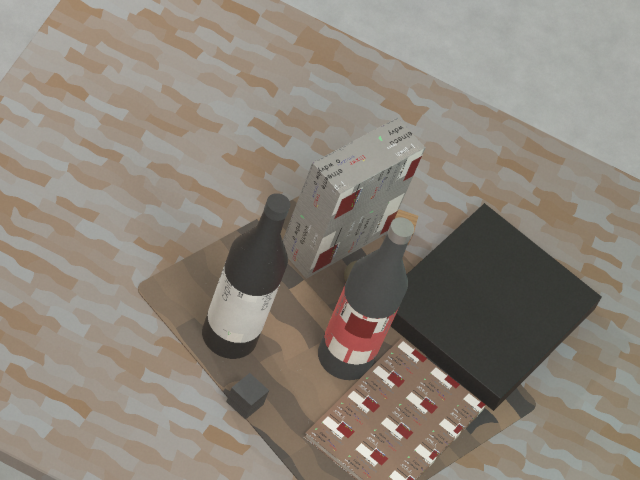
the bottle at (x=248, y=284) camera range: 308cm
the box at (x=351, y=197) depth: 320cm
pixel (x=547, y=342) depth estimate: 331cm
depth to pixel (x=285, y=263): 308cm
pixel (x=372, y=153) camera depth: 321cm
pixel (x=434, y=314) depth (from camera): 329cm
